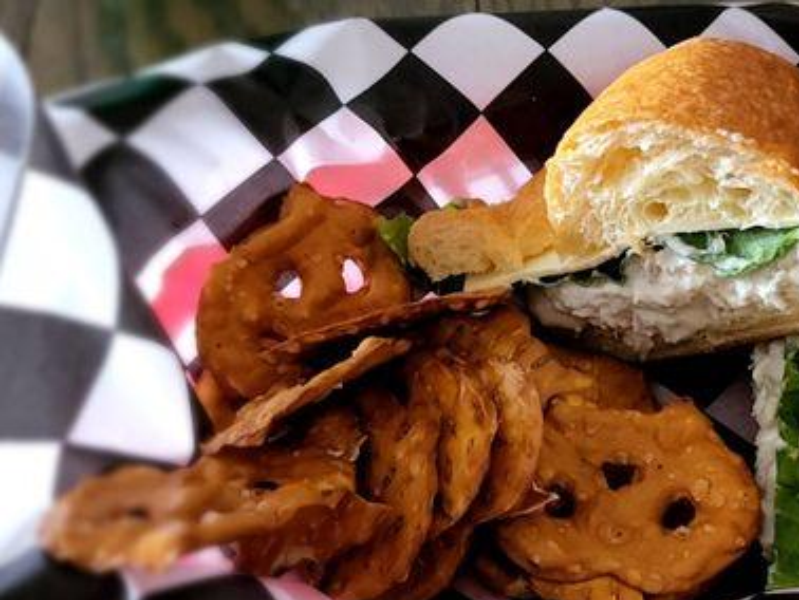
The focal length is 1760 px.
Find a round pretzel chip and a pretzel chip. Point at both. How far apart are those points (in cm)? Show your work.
Round pretzel chip: at (635, 499), depth ~ 34.8 cm
Pretzel chip: at (193, 508), depth ~ 29.1 cm
Difference across the image ~ 7.3 cm
Depth difference = 34.8 - 29.1 = 5.7 cm
Total distance = sqrt(difference across the image**2 + depth difference**2) = sqrt(7.3**2 + 5.7**2) = 9.3 cm
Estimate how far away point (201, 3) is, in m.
0.39
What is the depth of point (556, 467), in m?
0.35
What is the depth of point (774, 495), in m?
0.35
